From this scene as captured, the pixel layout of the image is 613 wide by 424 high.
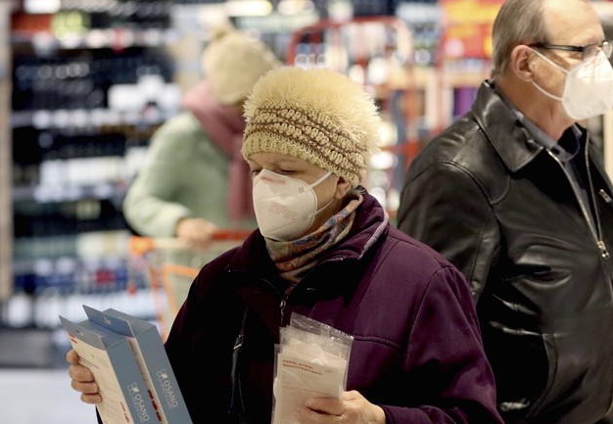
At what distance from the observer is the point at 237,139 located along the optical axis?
1066cm

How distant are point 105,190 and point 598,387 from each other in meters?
14.6

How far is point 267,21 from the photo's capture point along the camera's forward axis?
21429mm

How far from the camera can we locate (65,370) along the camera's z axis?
18800 mm

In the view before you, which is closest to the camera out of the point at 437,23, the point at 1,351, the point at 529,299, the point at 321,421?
the point at 321,421

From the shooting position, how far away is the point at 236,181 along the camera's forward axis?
34.9ft

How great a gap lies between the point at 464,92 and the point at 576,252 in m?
14.2

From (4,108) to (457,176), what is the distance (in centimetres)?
1359

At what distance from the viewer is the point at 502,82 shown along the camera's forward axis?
5454 millimetres

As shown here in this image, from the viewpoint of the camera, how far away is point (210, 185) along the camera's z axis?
10.7 meters

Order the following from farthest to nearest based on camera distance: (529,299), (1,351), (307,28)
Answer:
(1,351) → (307,28) → (529,299)

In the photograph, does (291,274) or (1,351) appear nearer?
(291,274)

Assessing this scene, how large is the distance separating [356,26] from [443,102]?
223cm

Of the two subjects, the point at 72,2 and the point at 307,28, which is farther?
the point at 72,2

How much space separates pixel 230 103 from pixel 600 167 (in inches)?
201

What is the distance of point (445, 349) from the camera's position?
407 centimetres

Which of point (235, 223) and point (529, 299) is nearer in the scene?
point (529, 299)

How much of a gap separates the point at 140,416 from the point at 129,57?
1586 cm

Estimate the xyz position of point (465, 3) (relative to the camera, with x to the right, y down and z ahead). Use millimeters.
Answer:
(1133, -1485, 19188)

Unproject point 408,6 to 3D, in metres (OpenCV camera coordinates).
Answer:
(0.87, -1.75, 22.93)

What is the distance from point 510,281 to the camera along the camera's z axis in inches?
198

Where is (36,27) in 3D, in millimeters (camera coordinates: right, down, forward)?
(-1975, -1348, 19781)

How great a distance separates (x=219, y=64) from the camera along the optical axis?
419 inches
